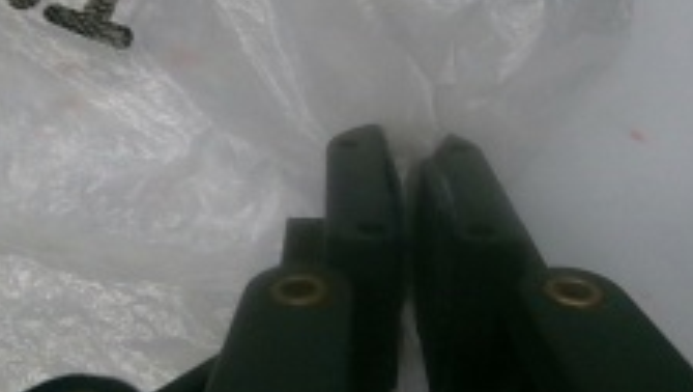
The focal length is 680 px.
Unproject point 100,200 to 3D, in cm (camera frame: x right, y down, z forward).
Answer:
(-4.2, 0.1, 11.7)

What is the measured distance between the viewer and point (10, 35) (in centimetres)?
14.0

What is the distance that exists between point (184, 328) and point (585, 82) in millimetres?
79

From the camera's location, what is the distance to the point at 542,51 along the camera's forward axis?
122 mm

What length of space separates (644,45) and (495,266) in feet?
0.260

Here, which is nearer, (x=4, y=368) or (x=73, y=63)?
(x=4, y=368)

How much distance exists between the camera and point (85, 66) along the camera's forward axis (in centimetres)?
13.4

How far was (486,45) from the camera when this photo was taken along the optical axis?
0.407 feet

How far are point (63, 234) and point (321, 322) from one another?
0.064 metres

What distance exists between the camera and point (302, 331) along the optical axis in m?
0.066

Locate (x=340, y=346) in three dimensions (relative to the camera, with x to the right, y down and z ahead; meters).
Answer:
(-0.001, 0.014, 0.063)

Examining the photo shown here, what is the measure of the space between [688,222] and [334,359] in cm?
8.3

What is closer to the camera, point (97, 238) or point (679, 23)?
point (97, 238)

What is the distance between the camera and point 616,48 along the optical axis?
0.126 meters

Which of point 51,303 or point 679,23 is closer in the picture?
point 51,303

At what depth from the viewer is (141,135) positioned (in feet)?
0.409

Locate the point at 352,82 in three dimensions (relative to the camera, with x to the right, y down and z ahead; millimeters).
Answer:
(1, -21, 124)

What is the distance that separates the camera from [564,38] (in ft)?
0.407

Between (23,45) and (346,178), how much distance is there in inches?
3.37

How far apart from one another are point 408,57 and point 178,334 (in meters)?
0.064

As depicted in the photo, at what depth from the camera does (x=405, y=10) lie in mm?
130
